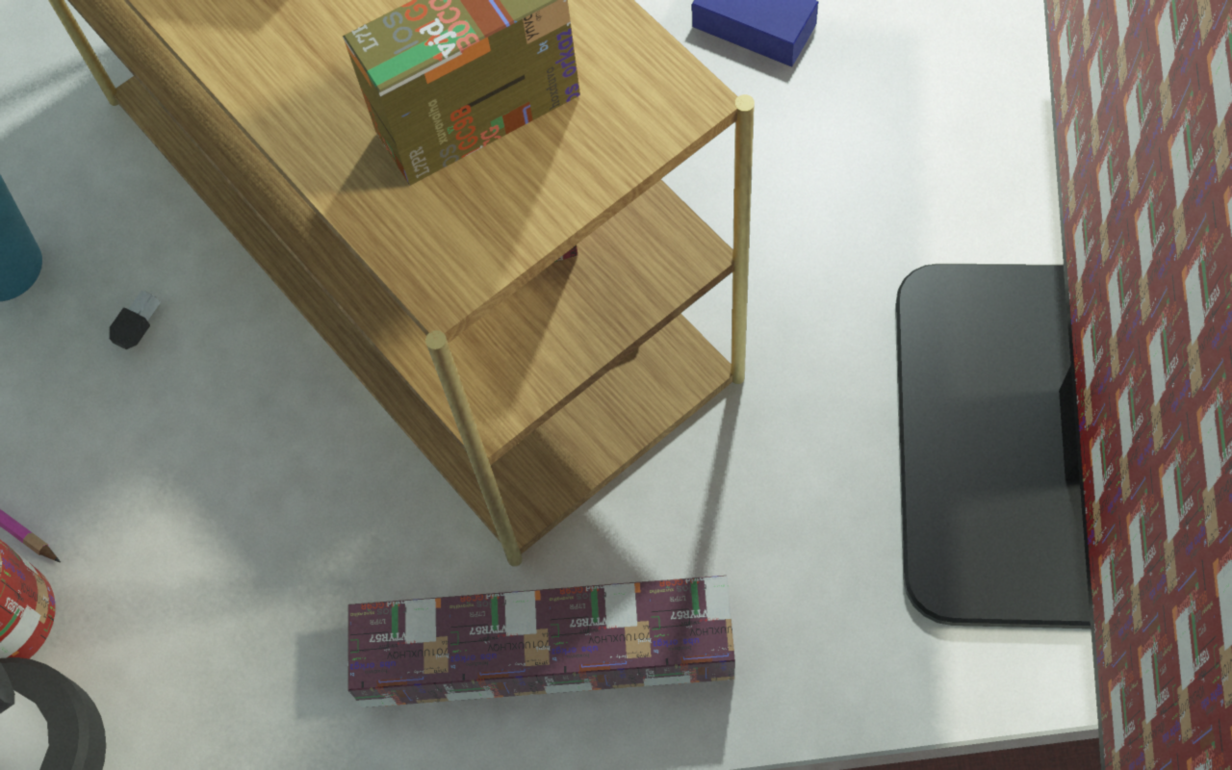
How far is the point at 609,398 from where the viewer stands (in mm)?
968

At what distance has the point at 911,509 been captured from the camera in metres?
0.930

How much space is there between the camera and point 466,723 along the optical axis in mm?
906

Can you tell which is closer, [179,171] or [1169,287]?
[1169,287]

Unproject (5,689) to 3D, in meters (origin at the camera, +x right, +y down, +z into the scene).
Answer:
(-0.286, 0.143, 0.782)

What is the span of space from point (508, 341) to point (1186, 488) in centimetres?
33.6

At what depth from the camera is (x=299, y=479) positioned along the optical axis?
3.180ft

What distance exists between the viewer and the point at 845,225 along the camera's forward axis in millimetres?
1016

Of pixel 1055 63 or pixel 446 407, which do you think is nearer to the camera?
pixel 446 407

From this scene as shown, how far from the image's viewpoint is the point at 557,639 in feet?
2.889

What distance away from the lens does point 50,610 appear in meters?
0.931

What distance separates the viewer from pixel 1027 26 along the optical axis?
1.067m

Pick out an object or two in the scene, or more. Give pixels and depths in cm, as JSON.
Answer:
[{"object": "monitor", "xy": [1127, 388], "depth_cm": 74.7}]

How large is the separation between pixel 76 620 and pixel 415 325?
281 mm

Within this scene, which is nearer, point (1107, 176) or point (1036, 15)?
point (1107, 176)

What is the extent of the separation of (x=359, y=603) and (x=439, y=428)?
12.2cm

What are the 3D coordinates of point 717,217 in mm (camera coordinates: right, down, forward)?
(62, -103, 1024)
